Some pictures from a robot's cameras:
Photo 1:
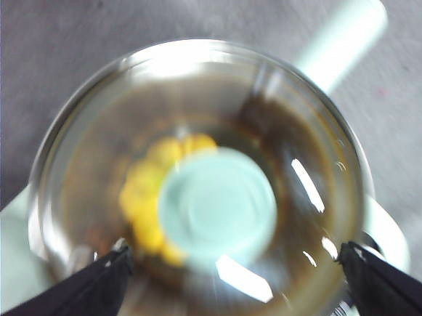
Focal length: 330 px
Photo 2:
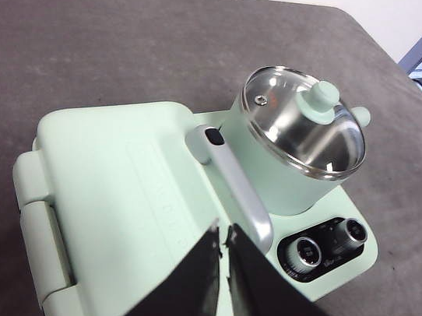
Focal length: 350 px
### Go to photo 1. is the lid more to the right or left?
left

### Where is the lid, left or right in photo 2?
right

